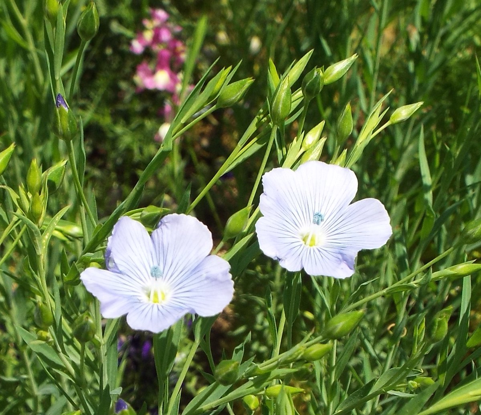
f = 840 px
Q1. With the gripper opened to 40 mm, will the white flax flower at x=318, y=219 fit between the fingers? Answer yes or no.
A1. yes

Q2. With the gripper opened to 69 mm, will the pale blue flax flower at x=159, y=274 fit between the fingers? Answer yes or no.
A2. yes

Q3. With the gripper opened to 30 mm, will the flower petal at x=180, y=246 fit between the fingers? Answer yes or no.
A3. yes

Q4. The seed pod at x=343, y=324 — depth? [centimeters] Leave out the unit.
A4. 15.6

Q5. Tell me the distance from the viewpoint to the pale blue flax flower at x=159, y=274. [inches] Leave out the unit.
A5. 6.6

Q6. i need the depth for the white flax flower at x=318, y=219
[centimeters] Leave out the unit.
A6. 17.9

